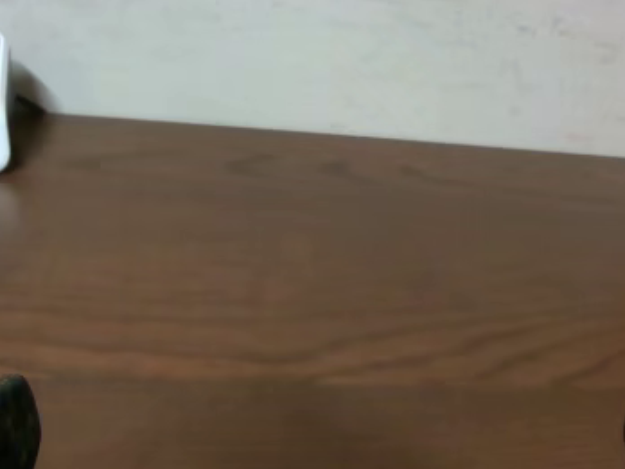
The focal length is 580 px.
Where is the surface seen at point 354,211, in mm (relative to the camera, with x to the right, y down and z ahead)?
(36, -20, 490)

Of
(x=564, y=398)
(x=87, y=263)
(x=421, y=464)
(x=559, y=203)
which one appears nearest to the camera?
(x=421, y=464)

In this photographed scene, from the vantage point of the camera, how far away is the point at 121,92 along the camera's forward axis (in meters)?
0.578

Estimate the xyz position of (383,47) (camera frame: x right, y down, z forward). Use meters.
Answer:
(0.070, -0.184, 0.566)

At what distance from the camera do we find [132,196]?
18.55 inches

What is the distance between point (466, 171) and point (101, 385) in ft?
1.328

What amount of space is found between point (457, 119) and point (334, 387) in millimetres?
382

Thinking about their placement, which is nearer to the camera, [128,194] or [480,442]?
[480,442]

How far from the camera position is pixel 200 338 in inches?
13.60

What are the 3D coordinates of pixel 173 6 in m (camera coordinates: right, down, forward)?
(-0.128, -0.211, 0.534)

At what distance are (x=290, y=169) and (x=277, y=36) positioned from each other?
0.131 meters

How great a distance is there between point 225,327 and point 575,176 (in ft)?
1.396

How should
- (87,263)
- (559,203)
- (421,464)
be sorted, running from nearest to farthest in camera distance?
1. (421,464)
2. (87,263)
3. (559,203)

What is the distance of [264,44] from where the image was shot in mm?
559

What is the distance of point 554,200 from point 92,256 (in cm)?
40.9

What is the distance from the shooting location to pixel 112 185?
481 mm

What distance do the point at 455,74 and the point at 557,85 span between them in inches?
4.40

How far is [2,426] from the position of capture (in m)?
0.086

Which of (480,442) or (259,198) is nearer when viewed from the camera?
(480,442)

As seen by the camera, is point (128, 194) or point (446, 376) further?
point (128, 194)

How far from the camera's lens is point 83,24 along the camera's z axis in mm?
539

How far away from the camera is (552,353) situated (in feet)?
1.207

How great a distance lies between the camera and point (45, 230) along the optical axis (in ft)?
1.378
